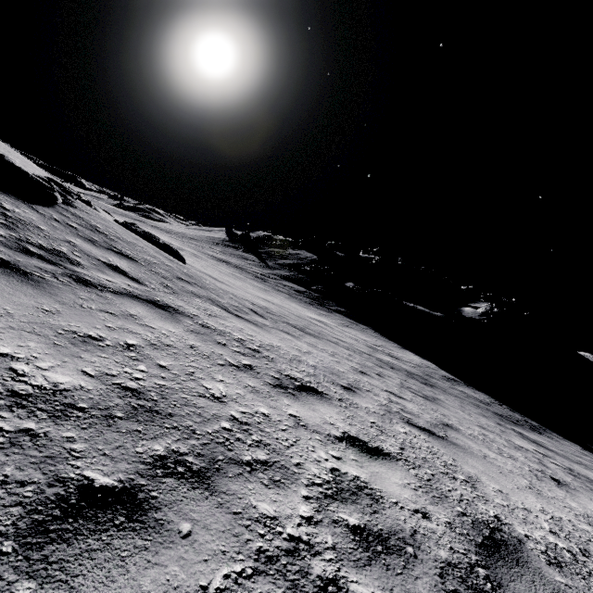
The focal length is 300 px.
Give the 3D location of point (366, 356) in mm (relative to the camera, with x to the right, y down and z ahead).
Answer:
(2947, 2518, 12492)

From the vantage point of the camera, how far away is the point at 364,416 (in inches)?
152

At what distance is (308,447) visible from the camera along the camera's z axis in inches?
89.9

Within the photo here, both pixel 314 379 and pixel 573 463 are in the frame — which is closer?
pixel 314 379

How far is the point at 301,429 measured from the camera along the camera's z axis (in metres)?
2.54

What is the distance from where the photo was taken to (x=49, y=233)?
415cm

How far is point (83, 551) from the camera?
95 centimetres

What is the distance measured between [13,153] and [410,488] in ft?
40.4

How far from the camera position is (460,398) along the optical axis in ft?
44.7

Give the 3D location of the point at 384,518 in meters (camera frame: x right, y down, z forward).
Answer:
(0.56, 1.41, 1.88)

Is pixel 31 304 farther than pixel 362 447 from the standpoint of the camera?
No

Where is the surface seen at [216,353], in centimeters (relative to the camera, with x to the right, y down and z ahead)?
(-88, 63, 327)

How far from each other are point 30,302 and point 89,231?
383 centimetres

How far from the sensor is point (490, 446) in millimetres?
6082

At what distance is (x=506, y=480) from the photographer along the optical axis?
13.5ft

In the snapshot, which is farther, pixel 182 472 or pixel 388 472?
pixel 388 472

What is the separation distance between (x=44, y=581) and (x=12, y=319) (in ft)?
5.61

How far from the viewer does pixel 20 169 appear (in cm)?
534

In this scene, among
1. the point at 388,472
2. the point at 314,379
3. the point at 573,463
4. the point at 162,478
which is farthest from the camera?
the point at 573,463

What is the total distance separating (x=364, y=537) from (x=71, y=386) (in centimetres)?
180

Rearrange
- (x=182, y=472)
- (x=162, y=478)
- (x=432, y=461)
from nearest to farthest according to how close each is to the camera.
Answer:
(x=162, y=478)
(x=182, y=472)
(x=432, y=461)

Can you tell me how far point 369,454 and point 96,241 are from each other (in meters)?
5.36

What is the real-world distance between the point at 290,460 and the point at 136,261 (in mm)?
4933
